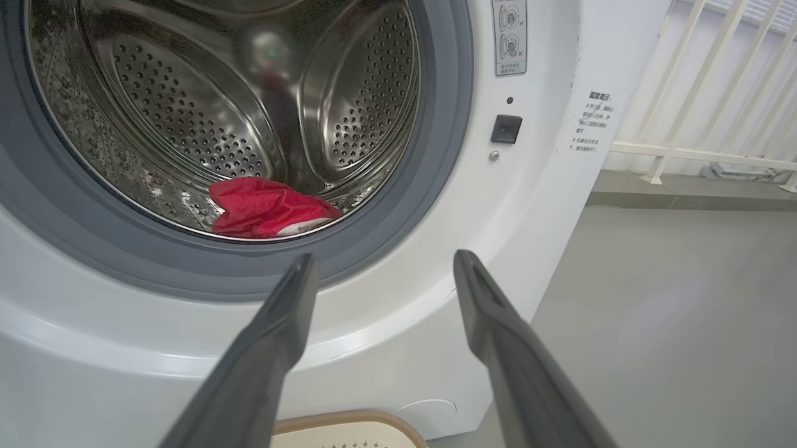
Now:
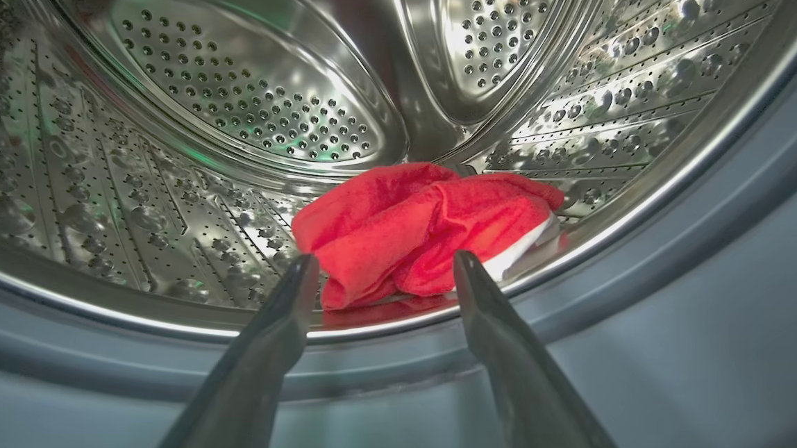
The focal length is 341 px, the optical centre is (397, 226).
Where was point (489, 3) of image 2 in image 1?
[352, 120]
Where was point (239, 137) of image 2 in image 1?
[168, 139]
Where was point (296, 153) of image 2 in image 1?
[205, 163]
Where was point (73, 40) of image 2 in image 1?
[82, 44]
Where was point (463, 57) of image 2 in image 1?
[332, 143]
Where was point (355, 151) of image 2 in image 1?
[249, 176]
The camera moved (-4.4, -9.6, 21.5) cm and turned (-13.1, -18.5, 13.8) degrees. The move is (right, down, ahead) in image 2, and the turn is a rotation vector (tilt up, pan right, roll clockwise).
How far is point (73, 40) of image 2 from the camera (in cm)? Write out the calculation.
In image 1: (82, 44)
Lens distortion: too large to triangulate
Depth ~ 29.0 cm
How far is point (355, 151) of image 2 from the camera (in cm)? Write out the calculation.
In image 1: (249, 176)
Lens distortion: small
With the camera's turn undone = (249, 176) rotated by (13.1, 18.5, -13.8) degrees = (347, 124)
Shift in y = 124 - 151 = -27 px
Pixels from centre = 124 - 226 = -102 px
Depth = (focal length * move down - pixels from centre * move ahead) / shift = (341 * (-9.6) - (-102) * 21.5) / (-27) = (-3273.6 - (-2193)) / (-27) = -1080.6 / (-27) = 40.0 cm
